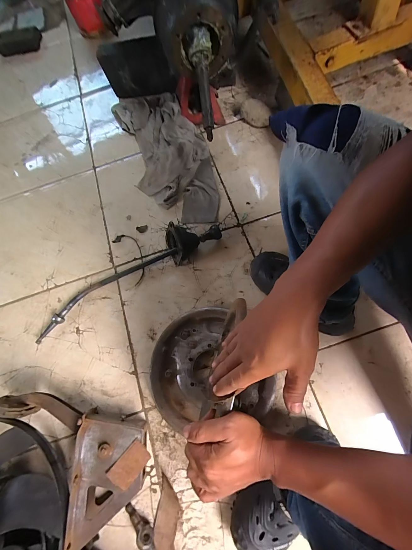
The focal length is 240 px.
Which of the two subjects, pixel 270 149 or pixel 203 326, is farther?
pixel 270 149

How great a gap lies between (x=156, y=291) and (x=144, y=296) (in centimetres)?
3.8

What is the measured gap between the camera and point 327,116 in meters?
0.296

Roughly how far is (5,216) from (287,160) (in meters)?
0.890

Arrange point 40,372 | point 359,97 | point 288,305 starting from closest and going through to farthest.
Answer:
point 288,305 < point 40,372 < point 359,97

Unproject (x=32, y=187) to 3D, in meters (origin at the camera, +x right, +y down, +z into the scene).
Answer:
(-0.594, -0.300, 0.838)

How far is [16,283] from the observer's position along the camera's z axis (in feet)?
2.372

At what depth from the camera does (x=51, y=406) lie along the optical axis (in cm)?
55.1

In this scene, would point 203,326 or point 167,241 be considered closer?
point 203,326

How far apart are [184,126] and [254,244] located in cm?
46.5

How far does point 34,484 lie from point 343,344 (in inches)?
29.51

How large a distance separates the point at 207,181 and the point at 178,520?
0.871m

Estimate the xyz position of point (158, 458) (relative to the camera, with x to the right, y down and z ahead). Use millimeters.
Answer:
(-110, 426, 569)

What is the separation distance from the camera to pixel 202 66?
55.8 cm

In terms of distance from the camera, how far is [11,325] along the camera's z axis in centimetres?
68.5

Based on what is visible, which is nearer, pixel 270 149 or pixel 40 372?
pixel 40 372

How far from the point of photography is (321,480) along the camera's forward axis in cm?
24.1

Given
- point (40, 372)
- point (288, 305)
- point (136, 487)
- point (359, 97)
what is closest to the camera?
point (288, 305)

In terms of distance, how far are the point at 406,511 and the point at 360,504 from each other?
1.35 inches

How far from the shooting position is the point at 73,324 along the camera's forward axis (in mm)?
681

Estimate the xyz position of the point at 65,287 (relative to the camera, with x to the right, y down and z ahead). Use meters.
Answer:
(-0.406, 0.037, 0.710)

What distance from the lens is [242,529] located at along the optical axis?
0.465 meters

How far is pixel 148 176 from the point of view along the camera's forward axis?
0.794m
